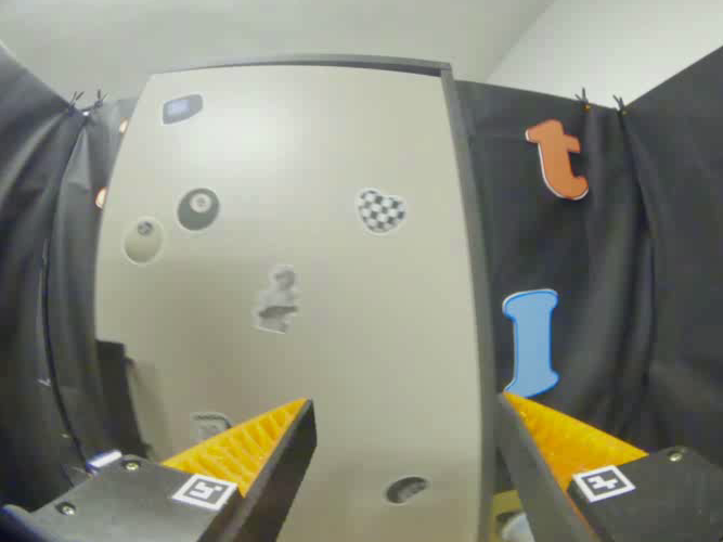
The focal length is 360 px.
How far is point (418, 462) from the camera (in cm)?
29.5
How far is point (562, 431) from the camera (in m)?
0.106
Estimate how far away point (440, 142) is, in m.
0.403
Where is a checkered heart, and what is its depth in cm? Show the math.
Position in the image: (381, 210)
Opposite edges: (355, 204), (405, 221)
Apparent span = √((405 − 355)² + (221 − 204)²) = 53 px
Actual span ≈ 5.4 cm
Distance = focal length × actual span ÷ apparent span = 360 × 5.4 ÷ 53 = 36.7 cm
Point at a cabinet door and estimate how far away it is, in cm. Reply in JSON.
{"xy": [311, 345], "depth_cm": 30.2}
